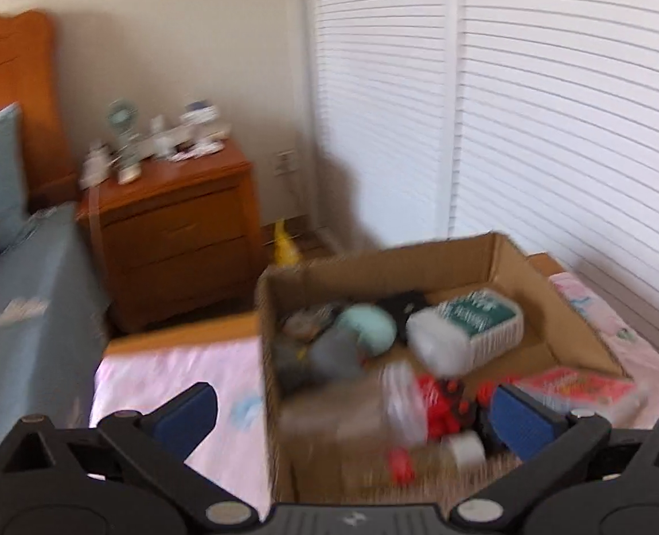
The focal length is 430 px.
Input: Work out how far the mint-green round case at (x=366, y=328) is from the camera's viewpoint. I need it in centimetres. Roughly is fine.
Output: The depth is 37 centimetres.
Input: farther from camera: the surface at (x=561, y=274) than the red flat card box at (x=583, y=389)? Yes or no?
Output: Yes
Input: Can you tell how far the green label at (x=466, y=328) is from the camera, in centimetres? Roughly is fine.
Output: I'd say 32 centimetres.
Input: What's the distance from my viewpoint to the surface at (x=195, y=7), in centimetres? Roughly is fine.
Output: Depth: 113 centimetres.
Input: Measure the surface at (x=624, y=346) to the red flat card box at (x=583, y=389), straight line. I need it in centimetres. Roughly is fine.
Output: About 18 centimetres, straight-line.
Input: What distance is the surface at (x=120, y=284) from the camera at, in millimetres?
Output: 1086 millimetres or so.
